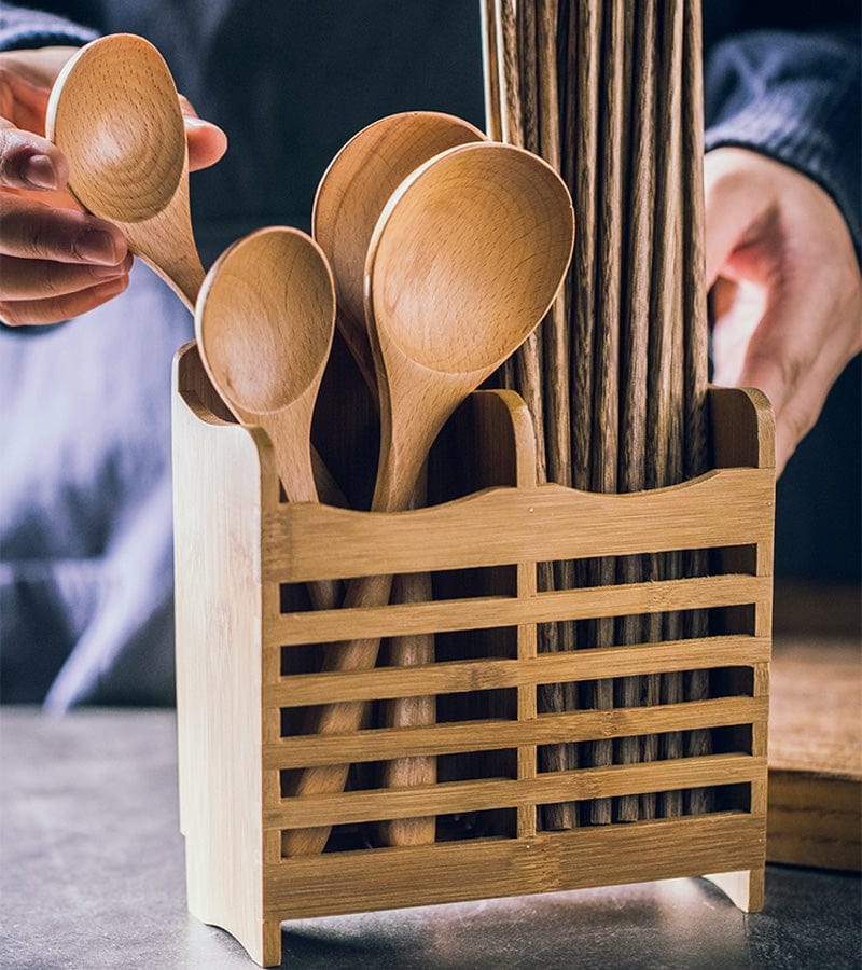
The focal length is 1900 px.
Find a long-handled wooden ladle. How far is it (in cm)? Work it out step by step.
Location: (349, 251)
Endpoints: (376, 122), (408, 844)
Apparent size = sqrt((408 - 376)^2 + (844 - 122)^2) = 723 px
True size ≈ 21.4 cm
Distance = focal length * true size / apparent size = 1900 * 21.4 / 723 = 56.2 cm
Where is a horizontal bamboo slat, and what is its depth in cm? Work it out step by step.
Location: (516, 528)
Endpoints: (262, 550), (770, 507)
Apparent size = sqrt((770 - 262)^2 + (550 - 507)^2) = 510 px
True size ≈ 14.4 cm
Distance = focal length * true size / apparent size = 1900 * 14.4 / 510 = 53.6 cm
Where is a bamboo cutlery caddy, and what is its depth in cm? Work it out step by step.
Location: (467, 673)
Endpoints: (178, 694), (768, 642)
Apparent size = sqrt((768 - 178)^2 + (694 - 642)^2) = 592 px
True size ≈ 17.0 cm
Distance = focal length * true size / apparent size = 1900 * 17.0 / 592 = 54.6 cm
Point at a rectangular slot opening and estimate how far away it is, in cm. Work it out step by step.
Location: (439, 587)
Endpoints: (279, 598), (516, 579)
Apparent size = sqrt((516 - 279)^2 + (598 - 579)^2) = 238 px
True size ≈ 7.0 cm
Distance = focal length * true size / apparent size = 1900 * 7.0 / 238 = 55.9 cm
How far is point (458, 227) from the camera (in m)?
0.530
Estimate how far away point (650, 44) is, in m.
0.558
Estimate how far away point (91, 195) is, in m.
0.542
